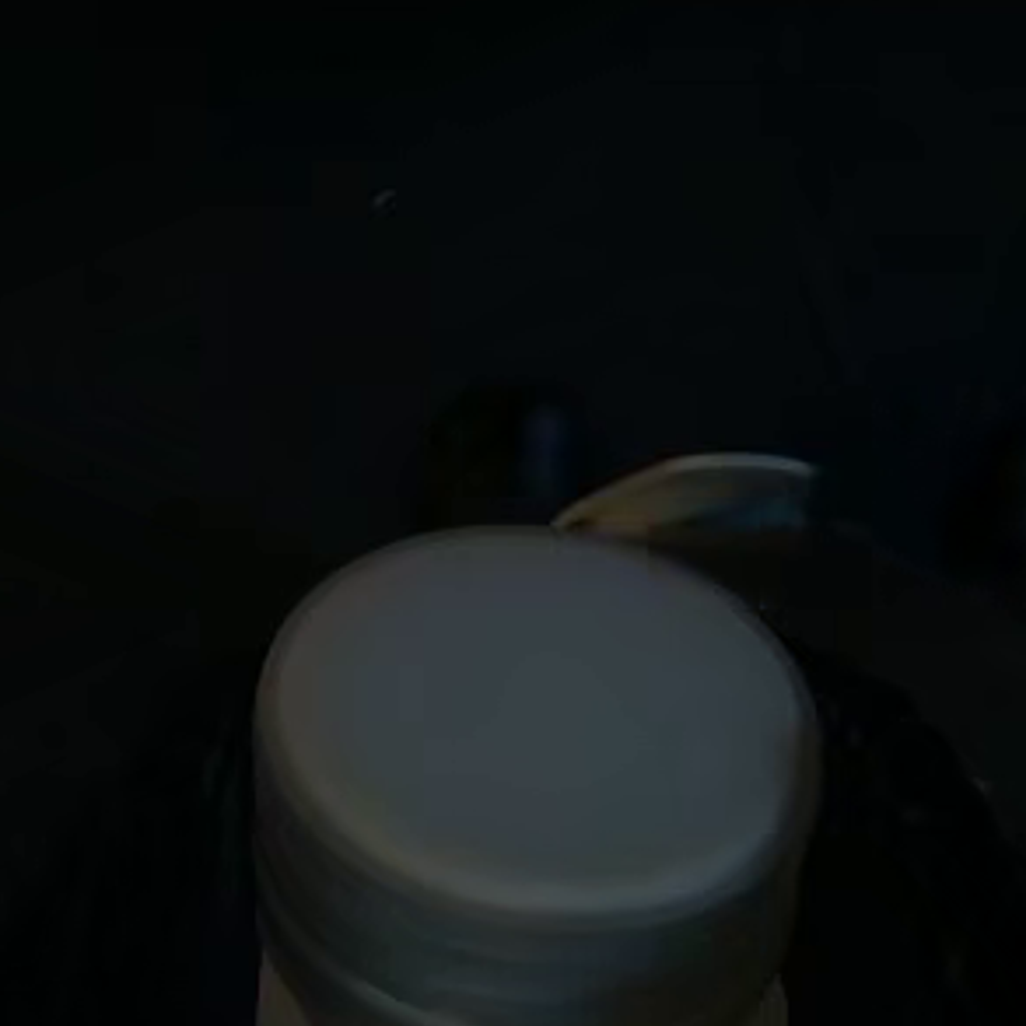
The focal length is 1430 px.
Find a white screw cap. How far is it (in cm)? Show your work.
Position in the image: (534, 779)
Edges: (257, 821), (810, 821)
Size in pixels = 810 - 257 = 553 px
True size ≈ 3.1 cm
Depth = focal length * true size / size in pixels = 1430 * 3.1 / 553 = 8.0 cm
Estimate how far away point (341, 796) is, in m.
0.078
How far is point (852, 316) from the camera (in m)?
0.547
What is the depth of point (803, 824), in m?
0.081
